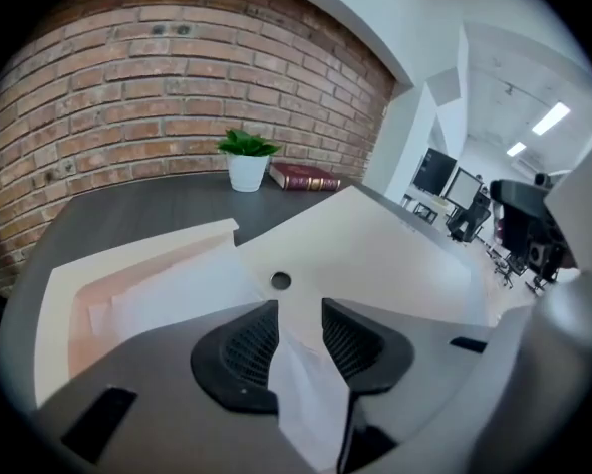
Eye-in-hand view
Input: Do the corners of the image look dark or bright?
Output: Dark
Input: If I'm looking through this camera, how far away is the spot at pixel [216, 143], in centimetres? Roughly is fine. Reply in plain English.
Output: About 41 cm from the camera.
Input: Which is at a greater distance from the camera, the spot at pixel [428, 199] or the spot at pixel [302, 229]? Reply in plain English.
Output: I'd go with the spot at pixel [428, 199].
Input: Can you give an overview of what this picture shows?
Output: A black two-fingered gripper reaches over a dark tabletop holding a cream-coloured folder or similar flat item with white paper. A small potted plant and a dark red book sit at the back of the table, in front of a brick wall. To the right is a bright white room with ceiling lights, screens and other equipment.
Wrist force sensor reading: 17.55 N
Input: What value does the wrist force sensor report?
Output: The wrist force sensor reports 17.55 N.
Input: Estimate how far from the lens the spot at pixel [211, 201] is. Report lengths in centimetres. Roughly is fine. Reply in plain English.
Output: Approximately 31 cm.
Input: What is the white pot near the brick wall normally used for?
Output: It is used for holding a plant.
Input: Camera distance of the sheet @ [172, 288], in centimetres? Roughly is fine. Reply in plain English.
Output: The depth is 14 cm.
